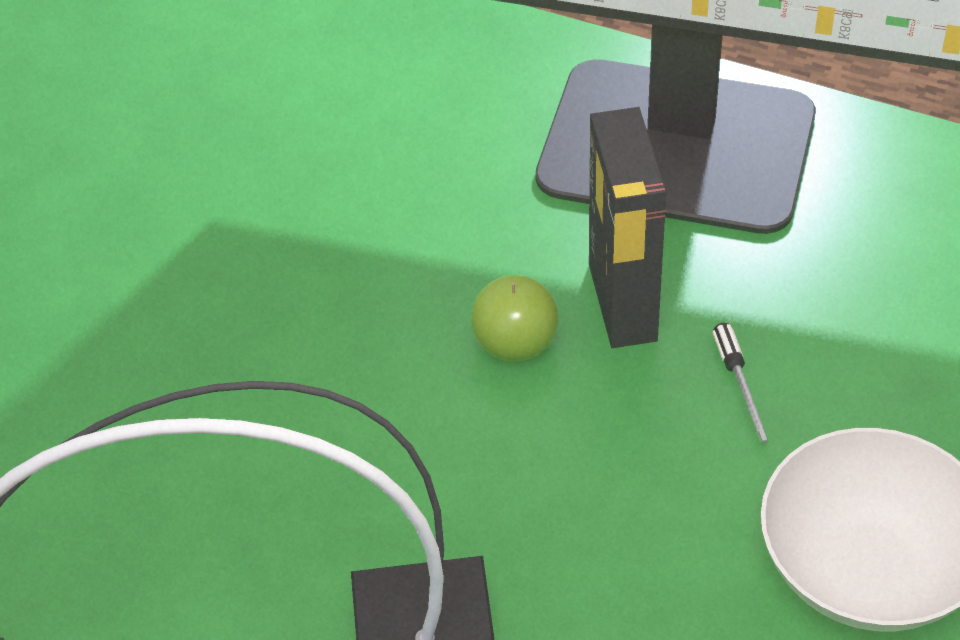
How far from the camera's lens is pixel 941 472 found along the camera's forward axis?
1287mm

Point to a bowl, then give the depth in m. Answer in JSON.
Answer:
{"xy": [868, 528], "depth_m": 1.304}

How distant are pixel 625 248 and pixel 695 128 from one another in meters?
0.253

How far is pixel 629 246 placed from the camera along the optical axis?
1.332 metres

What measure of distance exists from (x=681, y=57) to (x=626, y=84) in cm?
11.6

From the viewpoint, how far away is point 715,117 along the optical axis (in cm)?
156.2

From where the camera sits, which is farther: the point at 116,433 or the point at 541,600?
the point at 541,600

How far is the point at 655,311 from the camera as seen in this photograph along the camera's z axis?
4.579ft

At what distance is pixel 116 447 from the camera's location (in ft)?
4.532

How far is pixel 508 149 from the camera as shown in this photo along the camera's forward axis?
156.8 centimetres

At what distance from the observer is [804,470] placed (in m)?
1.297

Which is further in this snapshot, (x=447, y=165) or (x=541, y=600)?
(x=447, y=165)

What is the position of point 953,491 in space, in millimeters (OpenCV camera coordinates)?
(336, 122, 1282)

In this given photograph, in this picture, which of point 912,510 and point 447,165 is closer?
point 912,510

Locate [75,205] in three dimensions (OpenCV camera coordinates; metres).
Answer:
(-0.346, -0.098, 1.546)

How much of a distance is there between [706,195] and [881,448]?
30.4 cm

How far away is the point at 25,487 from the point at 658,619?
484 mm

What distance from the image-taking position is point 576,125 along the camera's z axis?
5.148ft

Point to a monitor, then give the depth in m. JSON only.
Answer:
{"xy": [727, 124], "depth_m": 1.563}
